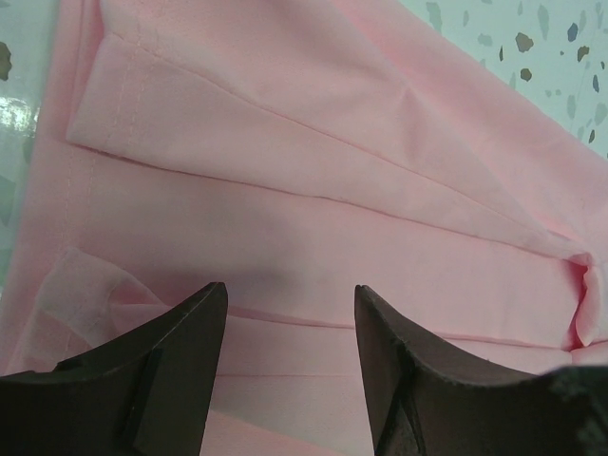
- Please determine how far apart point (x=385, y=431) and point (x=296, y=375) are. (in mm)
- roughly 98 millimeters
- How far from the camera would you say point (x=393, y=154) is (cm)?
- roughly 19.7 centimeters
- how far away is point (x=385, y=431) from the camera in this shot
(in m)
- roughly 0.093 meters
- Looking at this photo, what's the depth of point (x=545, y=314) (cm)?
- roughly 30.0 centimeters
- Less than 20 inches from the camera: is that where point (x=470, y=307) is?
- yes
